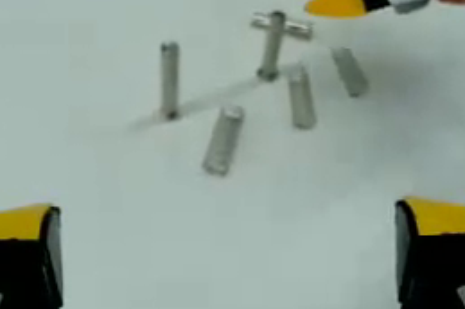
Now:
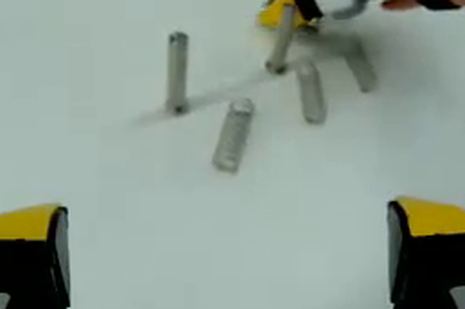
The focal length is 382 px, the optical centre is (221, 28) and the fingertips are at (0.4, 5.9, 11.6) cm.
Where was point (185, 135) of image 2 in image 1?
[177, 140]
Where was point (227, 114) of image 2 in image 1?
[217, 119]
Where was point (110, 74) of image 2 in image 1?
[105, 82]
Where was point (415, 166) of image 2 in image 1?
[407, 168]
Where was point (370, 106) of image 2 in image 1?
[360, 111]
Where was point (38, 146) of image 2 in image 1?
[35, 152]
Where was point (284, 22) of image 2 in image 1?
[274, 31]
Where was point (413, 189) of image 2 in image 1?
[415, 190]
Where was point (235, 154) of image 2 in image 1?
[226, 159]
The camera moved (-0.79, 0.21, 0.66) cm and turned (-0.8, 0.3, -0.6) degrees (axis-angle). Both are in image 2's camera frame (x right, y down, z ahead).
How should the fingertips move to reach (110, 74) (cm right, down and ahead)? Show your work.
In image 1: (105, 82)
Lens distortion: small
With the camera's turn undone = (105, 82) rotated by (0.8, -0.3, 0.6) degrees = (102, 75)
Shift in x = 102 − 110 = -8 px, too small to triangulate
Depth by eye ≈ 27.2 cm
Right of the camera ≈ -8.2 cm
Down from the camera ≈ 3.4 cm
Offset = (right, down, depth) − fingertips = (-8.2, 3.4, 27.2) − (0.4, 5.9, 11.6) = (-8.6, -2.5, 15.6) cm
Is that point where the fingertips would close? no
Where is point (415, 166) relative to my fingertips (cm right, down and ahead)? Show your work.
In image 1: (407, 168)
Lens distortion: too large to triangulate
Depth by eye ≈ 22.1 cm
Right of the camera ≈ 13.1 cm
Down from the camera ≈ 9.2 cm
Offset = (right, down, depth) − fingertips = (13.1, 9.2, 22.1) − (0.4, 5.9, 11.6) = (12.7, 3.3, 10.5) cm
Is that point where the fingertips would close? no
